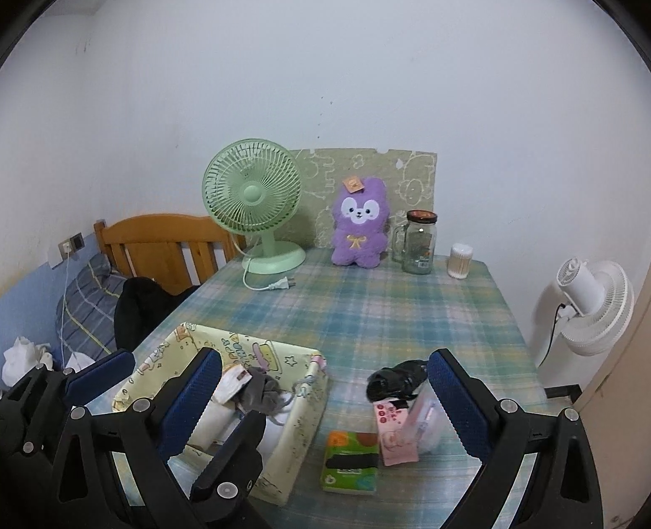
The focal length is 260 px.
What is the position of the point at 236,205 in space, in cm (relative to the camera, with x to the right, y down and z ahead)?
(-18.2, -12.4, 50.2)

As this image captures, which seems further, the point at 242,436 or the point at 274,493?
the point at 274,493

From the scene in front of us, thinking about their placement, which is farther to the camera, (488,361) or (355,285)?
(355,285)

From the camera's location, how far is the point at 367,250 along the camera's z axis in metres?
0.605

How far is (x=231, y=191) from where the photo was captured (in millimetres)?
496

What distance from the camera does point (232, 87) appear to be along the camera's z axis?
22.92 inches

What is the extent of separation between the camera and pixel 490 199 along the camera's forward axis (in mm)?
570

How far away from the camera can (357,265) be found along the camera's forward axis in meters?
0.641

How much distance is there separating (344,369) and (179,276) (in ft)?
2.807

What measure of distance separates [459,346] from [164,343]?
1.432ft

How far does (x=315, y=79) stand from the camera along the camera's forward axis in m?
0.540

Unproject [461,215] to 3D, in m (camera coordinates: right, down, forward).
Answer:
(0.363, -0.133, 0.613)

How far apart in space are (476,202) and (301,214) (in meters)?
0.489

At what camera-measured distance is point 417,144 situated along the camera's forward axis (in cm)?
56.5

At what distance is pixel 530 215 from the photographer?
1.800ft

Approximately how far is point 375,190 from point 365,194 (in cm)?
2.9

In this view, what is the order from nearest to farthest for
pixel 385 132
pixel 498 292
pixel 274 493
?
1. pixel 274 493
2. pixel 498 292
3. pixel 385 132

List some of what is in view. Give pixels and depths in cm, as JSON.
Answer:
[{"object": "pink packet", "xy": [393, 432], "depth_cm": 24.2}, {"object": "green tissue pack", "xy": [350, 461], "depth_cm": 20.7}, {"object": "yellow fabric basket", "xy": [303, 421], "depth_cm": 20.4}, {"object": "grey sock", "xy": [262, 394], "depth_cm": 25.0}]
